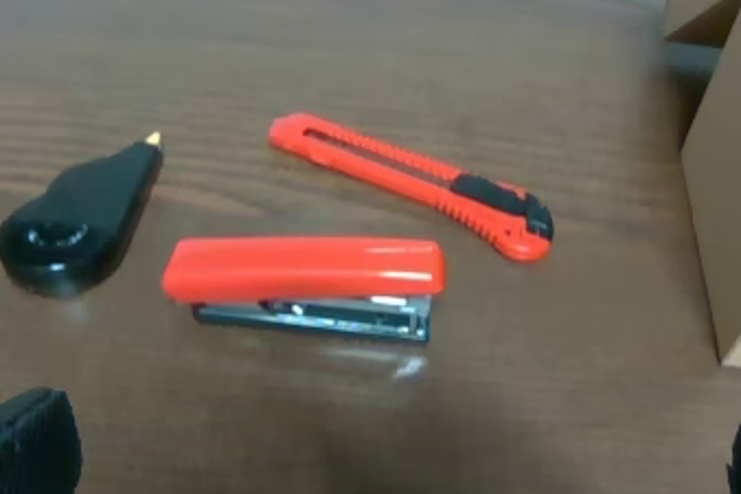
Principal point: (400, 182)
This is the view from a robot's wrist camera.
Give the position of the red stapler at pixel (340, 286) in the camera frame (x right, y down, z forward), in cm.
(-2.2, 3.7, 25.5)
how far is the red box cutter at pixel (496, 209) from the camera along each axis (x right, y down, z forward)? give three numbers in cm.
(4.2, 1.2, 32.0)
